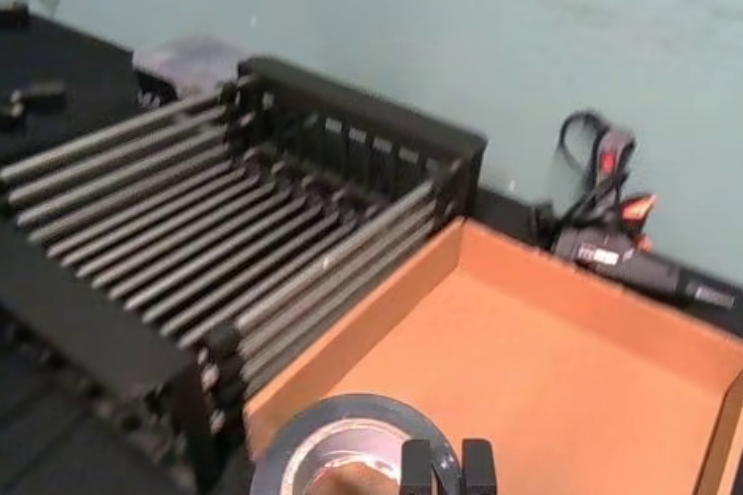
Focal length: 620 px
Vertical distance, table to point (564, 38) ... 13.8 cm
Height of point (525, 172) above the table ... 2.6 cm
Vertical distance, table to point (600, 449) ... 0.0 cm
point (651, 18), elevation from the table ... 16.5 cm
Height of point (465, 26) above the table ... 12.7 cm
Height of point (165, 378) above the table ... 8.8 cm
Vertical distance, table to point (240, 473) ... 0.0 cm
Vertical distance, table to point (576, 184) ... 3.3 cm
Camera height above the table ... 27.4 cm
